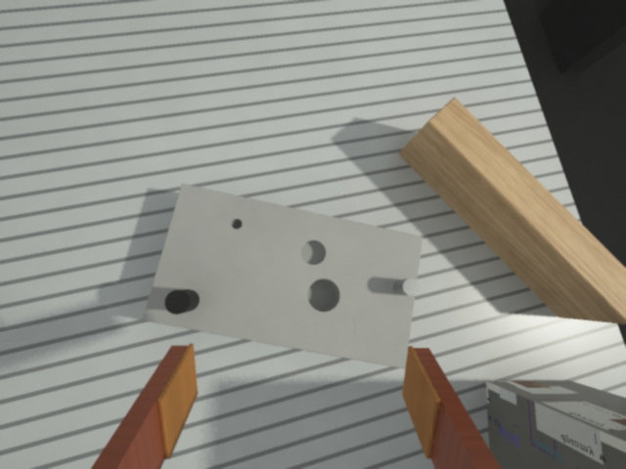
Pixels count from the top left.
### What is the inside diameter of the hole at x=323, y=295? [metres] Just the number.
0.021

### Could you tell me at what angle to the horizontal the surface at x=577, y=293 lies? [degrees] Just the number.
90

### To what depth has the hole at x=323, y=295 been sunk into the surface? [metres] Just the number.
0.016

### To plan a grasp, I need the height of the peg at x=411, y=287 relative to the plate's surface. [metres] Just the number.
0.017

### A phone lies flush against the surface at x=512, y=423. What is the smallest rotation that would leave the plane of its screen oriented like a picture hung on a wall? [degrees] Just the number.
0

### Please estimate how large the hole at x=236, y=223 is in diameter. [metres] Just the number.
0.007

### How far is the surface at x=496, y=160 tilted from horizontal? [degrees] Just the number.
0

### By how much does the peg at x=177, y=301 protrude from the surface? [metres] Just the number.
0.023

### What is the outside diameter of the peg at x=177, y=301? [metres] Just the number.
0.013

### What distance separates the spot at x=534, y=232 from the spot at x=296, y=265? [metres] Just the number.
0.155

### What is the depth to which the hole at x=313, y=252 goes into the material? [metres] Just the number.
0.007

